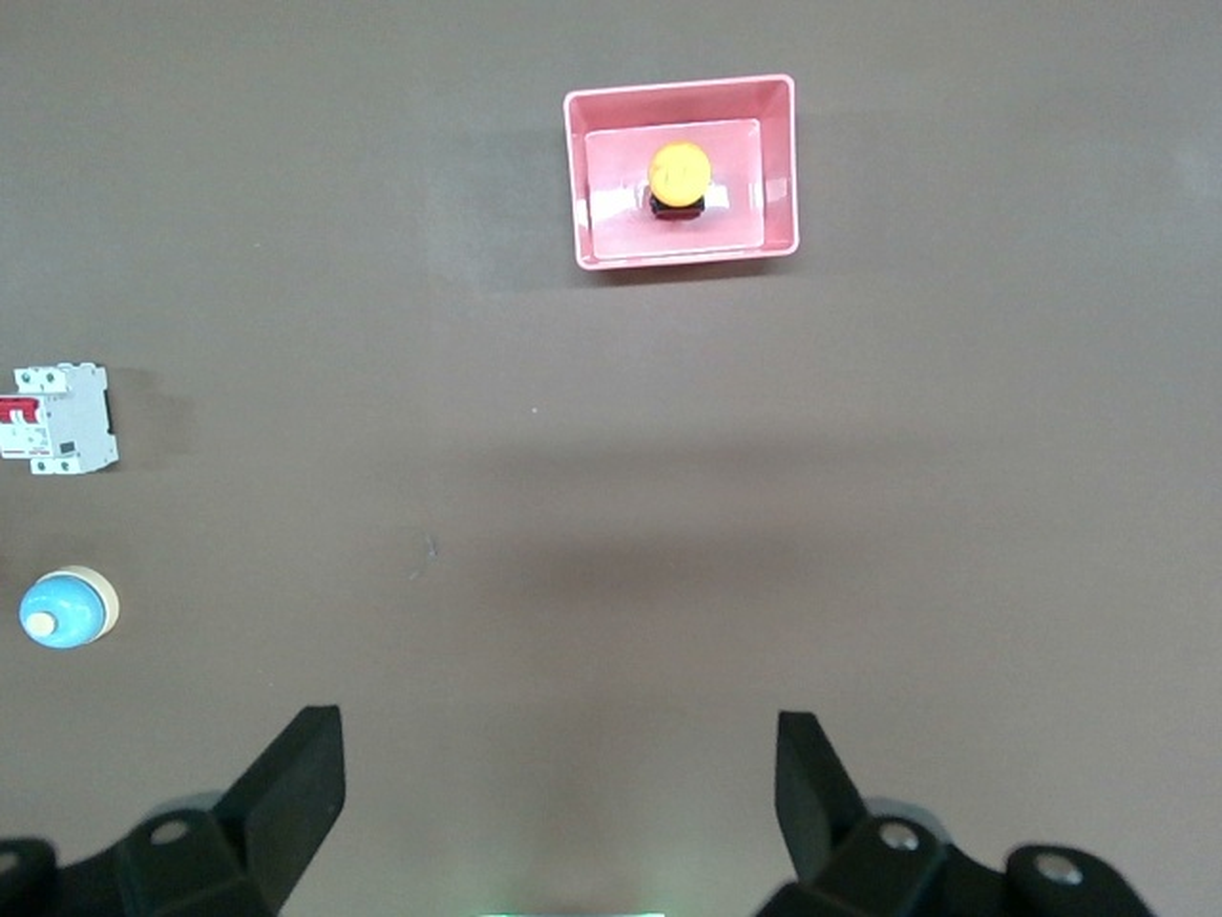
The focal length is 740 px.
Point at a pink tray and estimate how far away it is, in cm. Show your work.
Location: (739, 119)
Edges: (678, 84), (692, 261)
Apparent span = sqrt((692 - 678)^2 + (261 - 84)^2) = 178 px
True span: about 12.0 cm
Distance from the camera = focal length * true span / apparent span = 740 * 12.0 / 178 = 49.9 cm
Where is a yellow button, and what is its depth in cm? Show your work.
Location: (680, 172)
Edges: (680, 142), (680, 207)
Apparent span = 207 - 142 = 65 px
True span: about 3.9 cm
Distance from the camera = focal length * true span / apparent span = 740 * 3.9 / 65 = 44.4 cm
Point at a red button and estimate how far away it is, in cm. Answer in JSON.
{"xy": [10, 405], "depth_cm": 49.9}
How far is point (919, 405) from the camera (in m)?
0.562
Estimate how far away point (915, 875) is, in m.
0.097
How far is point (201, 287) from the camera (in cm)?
54.9
